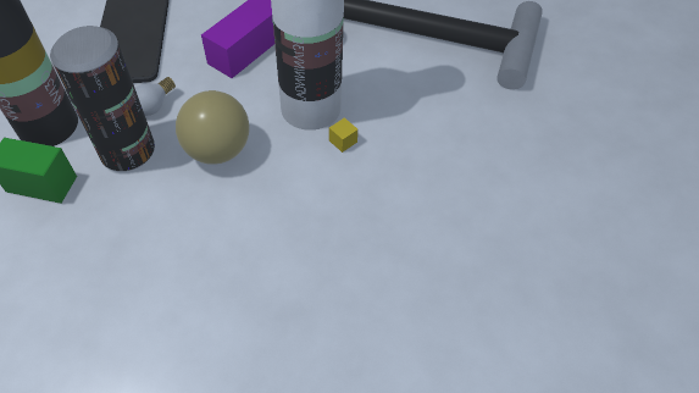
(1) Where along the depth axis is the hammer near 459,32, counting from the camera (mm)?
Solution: 626
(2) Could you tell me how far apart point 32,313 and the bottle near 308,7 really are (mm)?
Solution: 327
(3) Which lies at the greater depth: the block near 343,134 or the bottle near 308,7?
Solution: block
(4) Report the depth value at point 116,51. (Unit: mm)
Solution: 442
